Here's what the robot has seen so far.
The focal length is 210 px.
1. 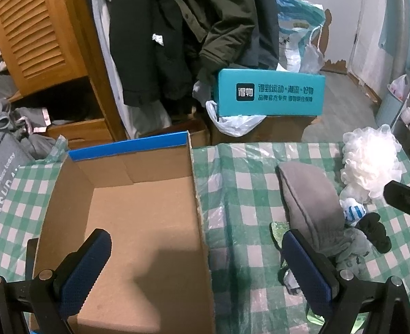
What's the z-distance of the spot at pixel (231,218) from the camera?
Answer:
About 32.2 cm.
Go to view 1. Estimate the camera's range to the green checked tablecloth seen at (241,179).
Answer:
Estimated at 37.3 cm.
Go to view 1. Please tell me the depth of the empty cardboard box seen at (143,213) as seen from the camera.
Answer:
It's 35.1 cm away.
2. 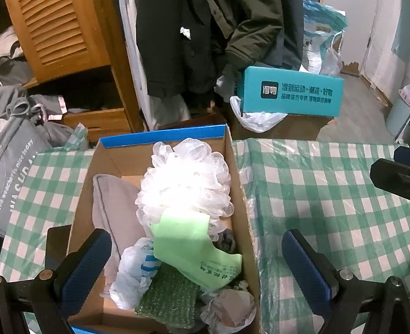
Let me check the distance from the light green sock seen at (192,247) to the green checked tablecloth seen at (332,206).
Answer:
Just about 29.8 cm.
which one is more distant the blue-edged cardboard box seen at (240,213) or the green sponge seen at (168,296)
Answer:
My answer is the blue-edged cardboard box.
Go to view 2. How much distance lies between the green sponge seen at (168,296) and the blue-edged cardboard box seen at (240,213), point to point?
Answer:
That's roughly 14.1 cm.
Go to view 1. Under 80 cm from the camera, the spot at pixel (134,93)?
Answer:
yes
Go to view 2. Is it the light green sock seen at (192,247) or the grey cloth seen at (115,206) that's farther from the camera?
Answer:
The grey cloth is the more distant one.
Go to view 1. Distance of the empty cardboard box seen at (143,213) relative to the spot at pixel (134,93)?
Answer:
37.8 cm or so.
